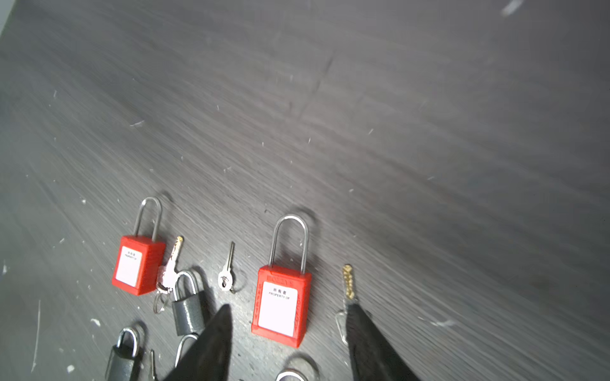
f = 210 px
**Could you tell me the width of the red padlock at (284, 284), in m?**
Around 0.040 m, I'd say.

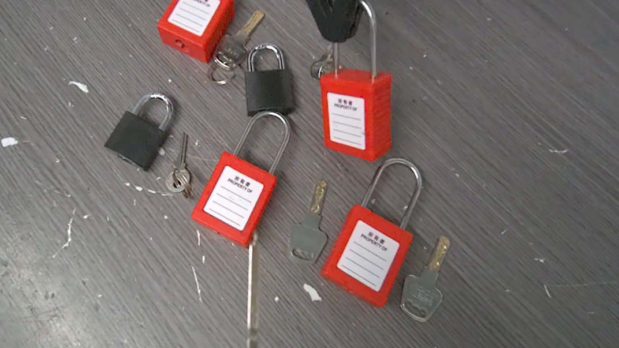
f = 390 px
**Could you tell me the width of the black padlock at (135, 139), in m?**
Around 0.033 m, I'd say.

